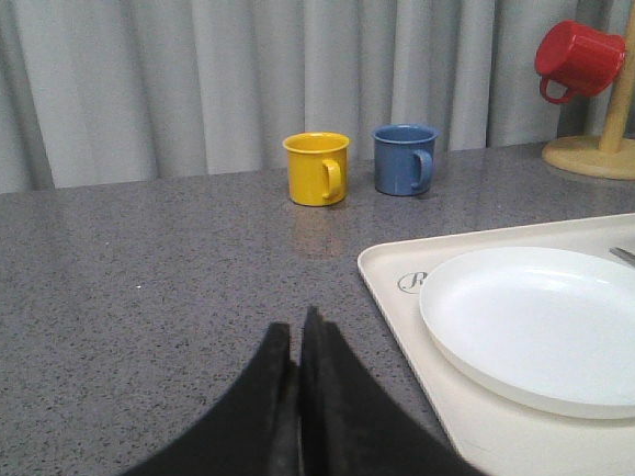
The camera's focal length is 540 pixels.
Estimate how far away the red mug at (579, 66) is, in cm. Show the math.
Real size: about 9.4 cm
Endpoints: (536, 53), (613, 77)
Size in the image = sqrt((613 - 536)^2 + (77 - 53)^2) = 81 px
Distance from the camera = focal length * real size / size in the image = 540 * 9.4 / 81 = 62.7 cm
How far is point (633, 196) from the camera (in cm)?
59.9
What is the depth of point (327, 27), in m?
0.679
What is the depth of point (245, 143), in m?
0.719
